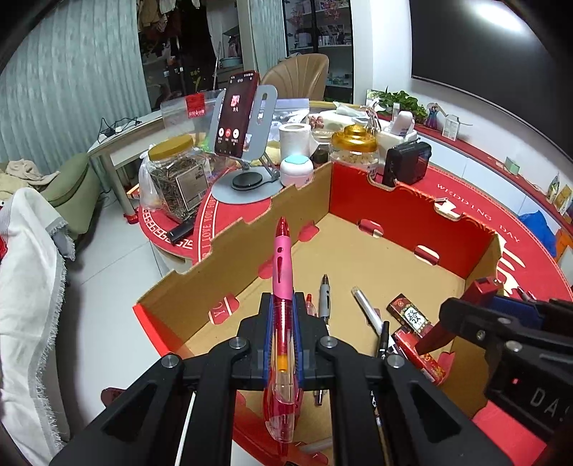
Q1. How far from the camera would you say the spot at pixel (352, 78) is?
A. 1560.9 cm B. 148.5 cm C. 712.6 cm D. 325.3 cm
A1. B. 148.5 cm

Q2. How far from the camera would you say the spot at pixel (289, 213) is?
A. 8.2 cm B. 4.7 cm C. 14.6 cm D. 25.9 cm
A2. D. 25.9 cm

Q3. How far from the camera would you say the spot at pixel (390, 88) is?
A. 68.3 cm B. 705.5 cm C. 148.8 cm D. 324.0 cm
A3. C. 148.8 cm

Q4. How far from the camera would you say the spot at pixel (341, 344) is?
A. 1.8 cm B. 3.8 cm C. 0.9 cm D. 7.7 cm
A4. D. 7.7 cm

Q5. How far from the camera would you say the spot at pixel (240, 195) is?
A. 39.8 cm B. 84.9 cm
A5. A. 39.8 cm

Q6. How far from the camera would you say the spot at pixel (240, 103) is?
A. 66.2 cm B. 31.3 cm
A6. B. 31.3 cm

